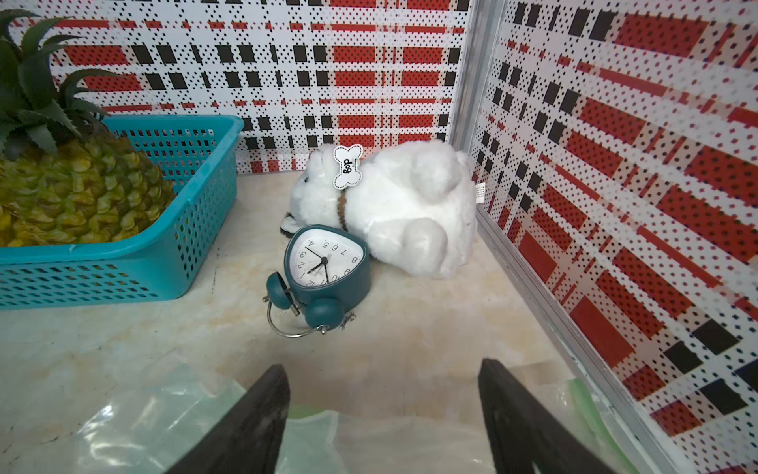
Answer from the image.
Teleop check — nudging the hand 120 millimetres forward, would it still be short of the white plush dog at (x=409, y=205)? Answer yes or no.
Yes
Is the gripper going to be short of the teal alarm clock at (x=324, y=262) even after moving 250 millimetres in the direction it points? Answer yes or no.
No
Determine if the white plush dog at (x=409, y=205) is positioned left of the end effector. Answer yes or no.
No
For alignment with the teal alarm clock at (x=324, y=262), what lateral step should the arm take? No need to be exact.
Left 60 millimetres
